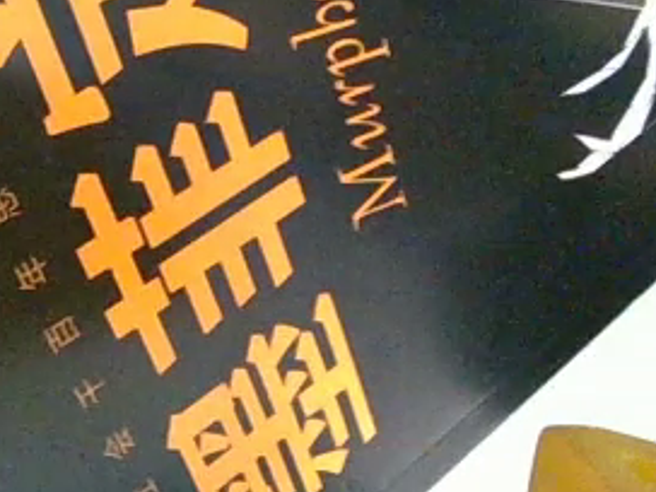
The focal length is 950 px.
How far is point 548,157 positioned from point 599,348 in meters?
0.06

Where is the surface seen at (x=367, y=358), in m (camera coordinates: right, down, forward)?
(0.005, 0.014, 0.128)

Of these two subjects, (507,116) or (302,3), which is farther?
(507,116)

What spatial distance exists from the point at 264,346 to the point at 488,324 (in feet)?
0.14

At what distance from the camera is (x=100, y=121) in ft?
0.29

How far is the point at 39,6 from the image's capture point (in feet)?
0.27

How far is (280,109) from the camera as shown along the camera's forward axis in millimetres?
104

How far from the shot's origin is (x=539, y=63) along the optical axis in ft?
0.43

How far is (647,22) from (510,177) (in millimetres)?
35

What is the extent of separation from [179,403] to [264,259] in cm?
1.9

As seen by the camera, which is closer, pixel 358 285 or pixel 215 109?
pixel 215 109

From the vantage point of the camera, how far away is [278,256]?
0.11 metres

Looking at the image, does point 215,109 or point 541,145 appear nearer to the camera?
point 215,109

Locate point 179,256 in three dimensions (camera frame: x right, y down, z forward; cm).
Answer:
(-1.6, 0.1, 10.1)

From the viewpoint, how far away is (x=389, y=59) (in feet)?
0.37

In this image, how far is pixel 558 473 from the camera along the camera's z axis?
0.302 ft

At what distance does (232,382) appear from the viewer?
0.11 m

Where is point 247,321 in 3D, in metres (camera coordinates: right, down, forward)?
(-0.010, 0.009, 0.111)

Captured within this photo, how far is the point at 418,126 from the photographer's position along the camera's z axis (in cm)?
12.0

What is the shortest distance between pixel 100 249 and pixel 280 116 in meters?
0.03
